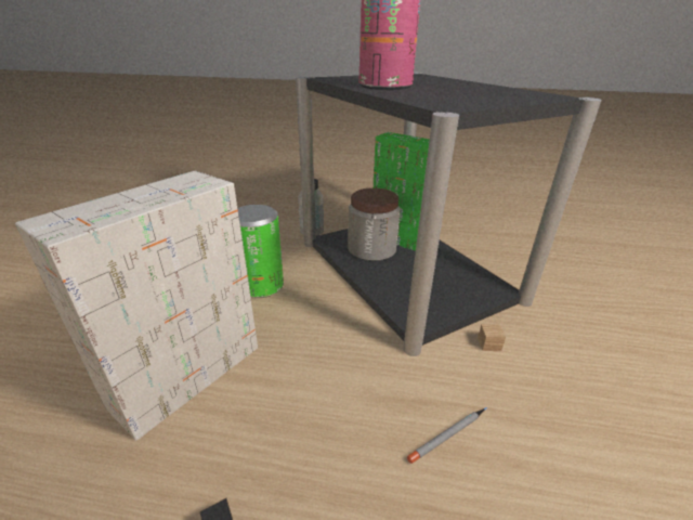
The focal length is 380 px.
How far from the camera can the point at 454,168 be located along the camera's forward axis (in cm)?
108.2

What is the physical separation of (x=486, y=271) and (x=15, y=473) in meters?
0.60

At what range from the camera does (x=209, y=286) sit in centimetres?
37.1

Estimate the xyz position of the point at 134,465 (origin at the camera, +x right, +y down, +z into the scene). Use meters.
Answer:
(-0.190, 0.184, 0.339)

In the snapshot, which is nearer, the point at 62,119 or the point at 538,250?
the point at 538,250

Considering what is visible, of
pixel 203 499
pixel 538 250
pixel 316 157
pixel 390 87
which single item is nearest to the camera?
pixel 203 499

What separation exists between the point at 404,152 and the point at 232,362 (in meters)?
0.39

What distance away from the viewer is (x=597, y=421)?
0.38 metres

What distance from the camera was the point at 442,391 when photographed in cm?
41.3

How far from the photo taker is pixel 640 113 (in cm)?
187.3

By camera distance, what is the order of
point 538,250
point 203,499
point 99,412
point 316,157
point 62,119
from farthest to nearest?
point 62,119 > point 316,157 > point 538,250 > point 99,412 > point 203,499

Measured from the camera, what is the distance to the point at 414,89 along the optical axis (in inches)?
17.93

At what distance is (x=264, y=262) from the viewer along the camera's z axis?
519mm

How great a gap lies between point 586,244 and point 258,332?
61.4 centimetres

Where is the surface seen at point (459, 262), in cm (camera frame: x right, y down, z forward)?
(18.4, 0.4, 61.5)

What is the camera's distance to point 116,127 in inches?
57.51

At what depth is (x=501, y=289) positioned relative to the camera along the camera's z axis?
0.55 metres

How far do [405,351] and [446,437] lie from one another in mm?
117

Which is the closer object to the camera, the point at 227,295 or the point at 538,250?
the point at 227,295

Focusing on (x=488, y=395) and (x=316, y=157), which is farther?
(x=316, y=157)

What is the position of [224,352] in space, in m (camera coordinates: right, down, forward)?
(-0.135, 0.102, 0.418)

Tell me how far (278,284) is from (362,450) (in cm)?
27.1
